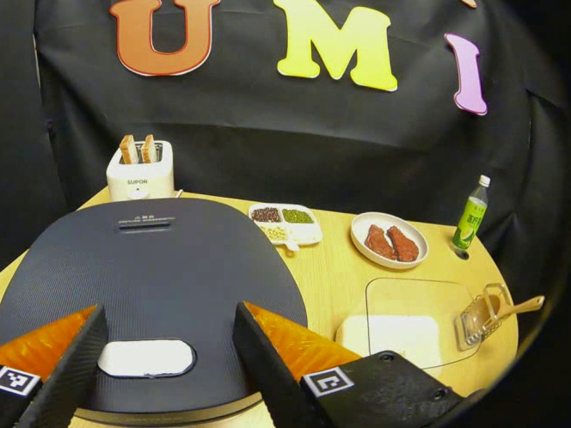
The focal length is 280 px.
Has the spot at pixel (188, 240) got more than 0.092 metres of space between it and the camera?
yes
